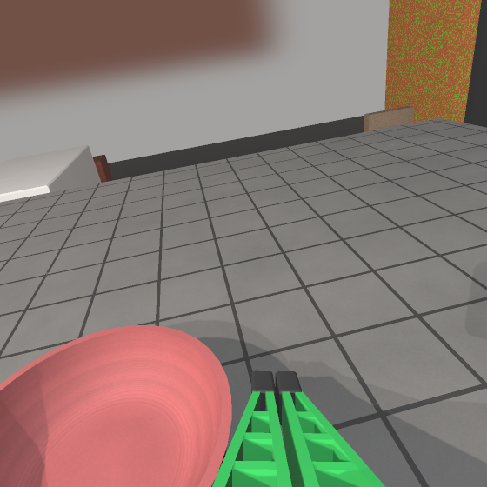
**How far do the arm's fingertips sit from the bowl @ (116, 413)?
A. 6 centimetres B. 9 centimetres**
A

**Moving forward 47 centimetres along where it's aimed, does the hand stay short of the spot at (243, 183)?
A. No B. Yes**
A

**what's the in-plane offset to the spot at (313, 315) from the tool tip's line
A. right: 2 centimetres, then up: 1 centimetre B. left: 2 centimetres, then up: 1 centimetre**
A

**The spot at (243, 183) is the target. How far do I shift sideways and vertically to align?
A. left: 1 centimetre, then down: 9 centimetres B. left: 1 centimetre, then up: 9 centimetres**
B

